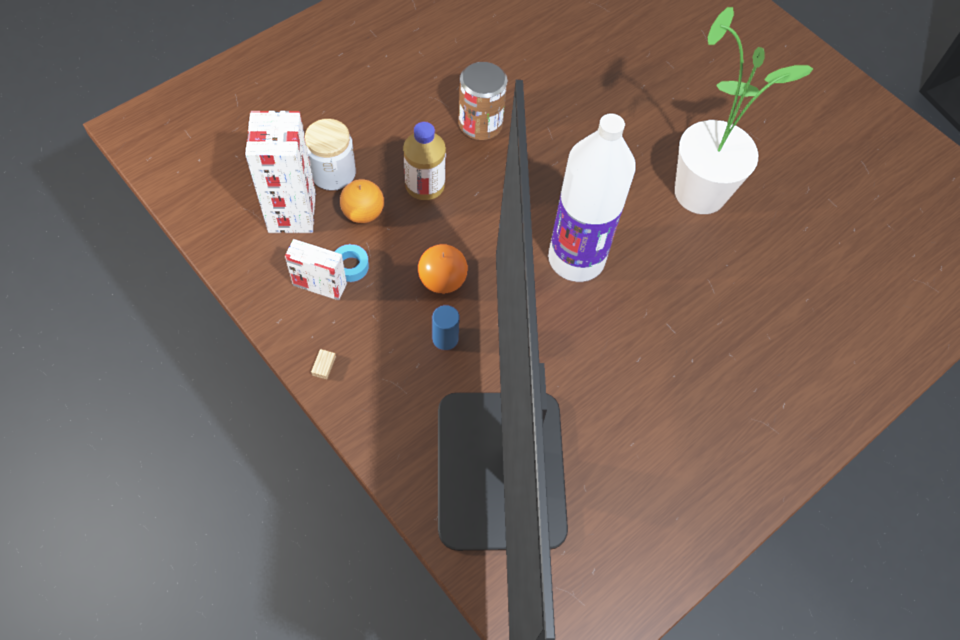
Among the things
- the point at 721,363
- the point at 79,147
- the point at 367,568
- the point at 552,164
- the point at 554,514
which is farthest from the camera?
the point at 79,147

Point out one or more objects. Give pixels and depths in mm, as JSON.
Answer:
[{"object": "bottle", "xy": [424, 163], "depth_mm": 1342}, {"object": "cylinder", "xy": [445, 327], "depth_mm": 1243}]

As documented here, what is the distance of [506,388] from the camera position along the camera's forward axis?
1.071 m

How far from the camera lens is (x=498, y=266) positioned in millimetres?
1210

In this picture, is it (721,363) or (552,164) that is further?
(552,164)

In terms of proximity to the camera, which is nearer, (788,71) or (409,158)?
(788,71)

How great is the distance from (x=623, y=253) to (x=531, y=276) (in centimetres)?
57.6

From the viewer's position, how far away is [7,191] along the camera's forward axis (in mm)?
2143

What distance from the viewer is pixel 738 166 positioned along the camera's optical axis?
1.348 meters

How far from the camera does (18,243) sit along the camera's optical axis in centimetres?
207.7

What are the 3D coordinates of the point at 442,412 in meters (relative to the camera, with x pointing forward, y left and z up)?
(1.246, 0.052, -0.128)

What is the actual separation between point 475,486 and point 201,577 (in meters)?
0.813

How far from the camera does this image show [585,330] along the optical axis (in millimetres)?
1327

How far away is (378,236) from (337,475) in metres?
0.661

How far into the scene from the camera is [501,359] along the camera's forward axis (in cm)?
115.3

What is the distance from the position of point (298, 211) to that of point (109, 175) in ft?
3.503

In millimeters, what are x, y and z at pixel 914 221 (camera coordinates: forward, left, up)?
(1447, -699, 158)

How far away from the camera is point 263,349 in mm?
1289
